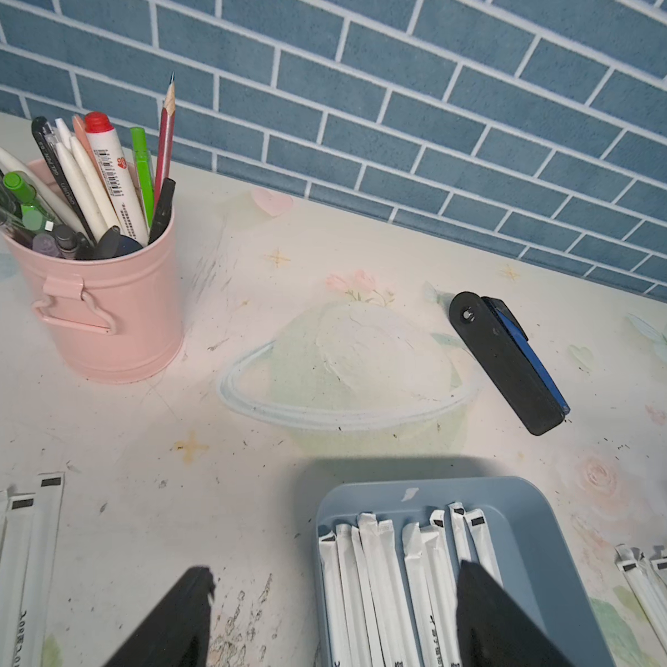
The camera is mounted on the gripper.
Question: vertical gripper-frame offset to the pink cup, in m?
Answer: 0.013 meters up

Question: How big is the sideways gap from the hand to the pink cup, and which way?
a) 0.134 meters left b) 0.134 meters right
Answer: a

Question: Estimate the camera's range to the blue-grey storage box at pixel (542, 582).
a) 0.667 meters b) 1.027 meters c) 0.281 meters d) 0.433 meters
Answer: c

Question: What vertical correction in the tool frame aligns the tool tip with the blue-grey storage box?
a) 0.181 meters down b) 0.181 meters up
Answer: a

Question: how far till the fingertips are even with the pink cup
a) 0.152 meters b) 0.298 meters c) 0.419 meters d) 0.213 meters
Answer: a

Question: How much lateral travel brings the tool tip in line with the blue-grey storage box?
a) 0.159 meters right b) 0.159 meters left
Answer: a

